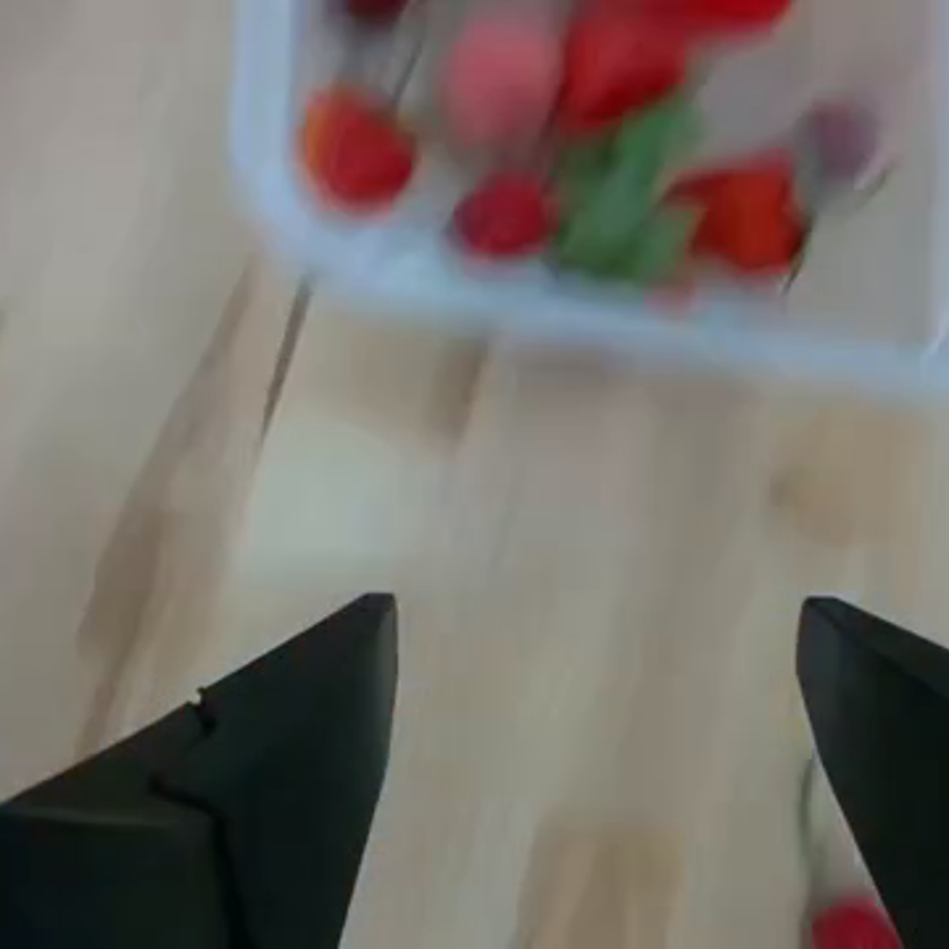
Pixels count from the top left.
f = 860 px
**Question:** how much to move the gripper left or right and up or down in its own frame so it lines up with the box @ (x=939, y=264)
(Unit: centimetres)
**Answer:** right 12.2 centimetres, up 2.8 centimetres

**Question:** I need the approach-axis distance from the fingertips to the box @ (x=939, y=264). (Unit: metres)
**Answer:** 0.183 metres

